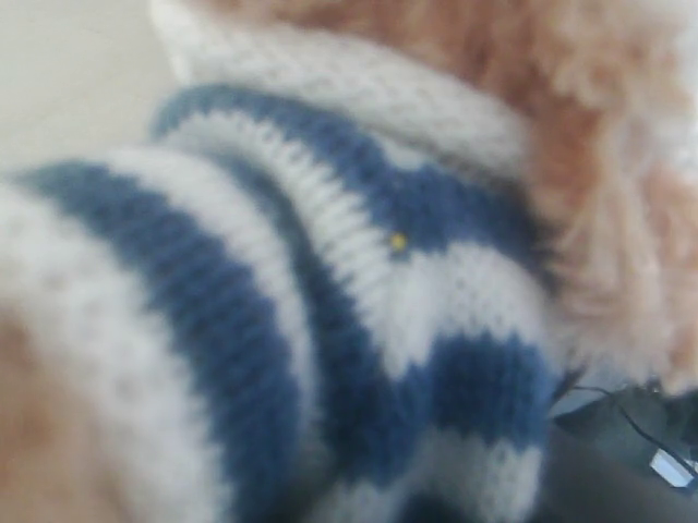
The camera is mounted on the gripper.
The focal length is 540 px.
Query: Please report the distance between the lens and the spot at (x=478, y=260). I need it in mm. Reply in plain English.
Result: From the lens, the spot at (x=478, y=260) is about 74 millimeters away.
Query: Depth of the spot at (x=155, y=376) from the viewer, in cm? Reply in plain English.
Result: Relative to the camera, the spot at (x=155, y=376) sits at a depth of 5.8 centimeters.
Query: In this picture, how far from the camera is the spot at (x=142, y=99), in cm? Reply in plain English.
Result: The spot at (x=142, y=99) is at a depth of 21.7 centimeters.
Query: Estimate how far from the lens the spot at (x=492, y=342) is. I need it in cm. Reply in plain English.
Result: Along the camera's viewing axis, the spot at (x=492, y=342) is 7.3 centimeters out.
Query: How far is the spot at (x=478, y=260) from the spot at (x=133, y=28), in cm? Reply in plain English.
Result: The real-world distance between the spot at (x=478, y=260) and the spot at (x=133, y=28) is approximately 18.8 centimeters.
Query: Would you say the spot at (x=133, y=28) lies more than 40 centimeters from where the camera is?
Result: No.
